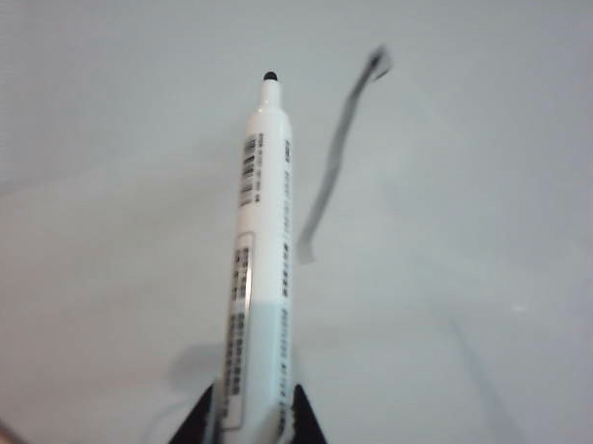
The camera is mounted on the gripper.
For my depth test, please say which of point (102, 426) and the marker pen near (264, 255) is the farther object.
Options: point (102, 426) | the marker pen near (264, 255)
point (102, 426)
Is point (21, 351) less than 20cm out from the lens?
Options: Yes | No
No
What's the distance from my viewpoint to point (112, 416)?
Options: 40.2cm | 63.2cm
40.2cm
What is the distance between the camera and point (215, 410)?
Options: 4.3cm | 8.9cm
8.9cm
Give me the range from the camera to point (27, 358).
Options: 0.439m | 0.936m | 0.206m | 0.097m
0.439m
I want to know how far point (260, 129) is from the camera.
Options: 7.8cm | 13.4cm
13.4cm
